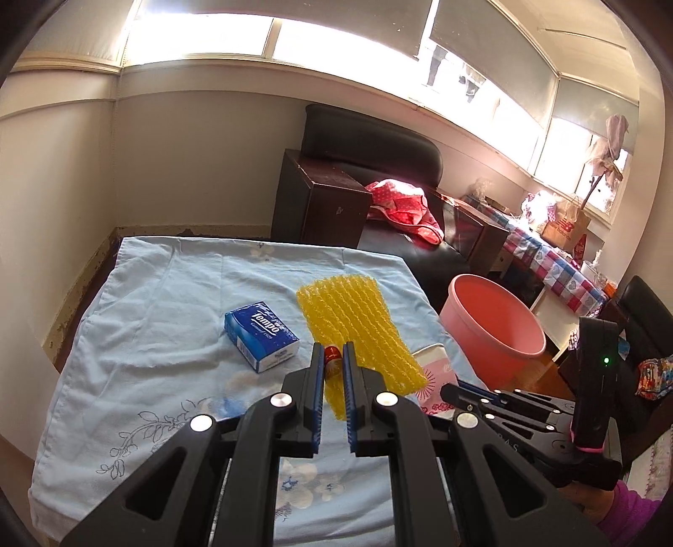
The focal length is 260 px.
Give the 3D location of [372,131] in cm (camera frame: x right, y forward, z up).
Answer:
(19.0, 110.4, 76.1)

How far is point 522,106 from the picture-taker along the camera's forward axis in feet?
4.31

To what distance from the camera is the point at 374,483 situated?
6.90 inches

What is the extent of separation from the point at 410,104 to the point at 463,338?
4.431ft

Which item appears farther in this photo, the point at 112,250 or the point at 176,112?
the point at 112,250

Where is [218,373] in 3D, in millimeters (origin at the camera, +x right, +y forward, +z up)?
(-117, 234, -89)

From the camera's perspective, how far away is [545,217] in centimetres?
135.1

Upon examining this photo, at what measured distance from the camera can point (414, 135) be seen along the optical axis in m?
1.22

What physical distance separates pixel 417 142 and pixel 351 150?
0.42 meters

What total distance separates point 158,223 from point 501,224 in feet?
7.11

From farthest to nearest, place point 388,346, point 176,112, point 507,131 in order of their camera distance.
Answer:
1. point 507,131
2. point 176,112
3. point 388,346

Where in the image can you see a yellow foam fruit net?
[358, 328]

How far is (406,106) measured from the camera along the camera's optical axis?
3.767 ft

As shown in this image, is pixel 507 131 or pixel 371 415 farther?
pixel 507 131

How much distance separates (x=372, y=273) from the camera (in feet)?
1.52

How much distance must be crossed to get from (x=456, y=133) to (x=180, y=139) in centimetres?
161.9

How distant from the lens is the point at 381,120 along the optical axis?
1179 millimetres

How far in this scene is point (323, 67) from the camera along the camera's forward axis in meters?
1.00
